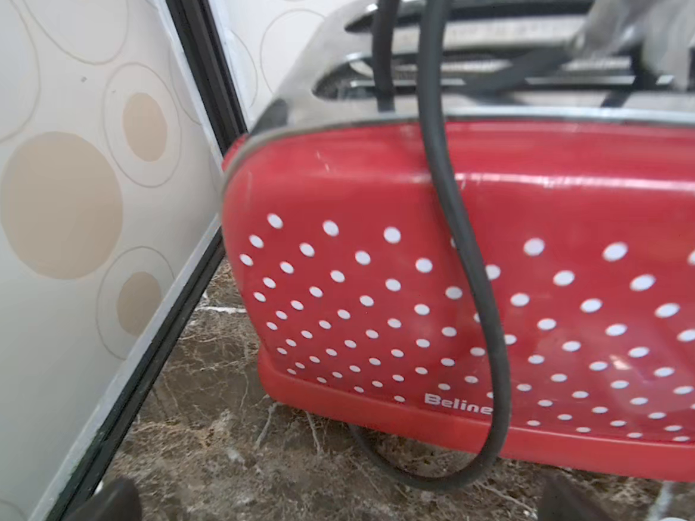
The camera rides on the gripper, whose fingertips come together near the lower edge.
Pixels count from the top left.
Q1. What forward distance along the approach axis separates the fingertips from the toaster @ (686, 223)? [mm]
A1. 50

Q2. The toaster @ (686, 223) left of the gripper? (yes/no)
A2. No.

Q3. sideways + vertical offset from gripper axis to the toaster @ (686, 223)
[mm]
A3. right by 104; up by 47

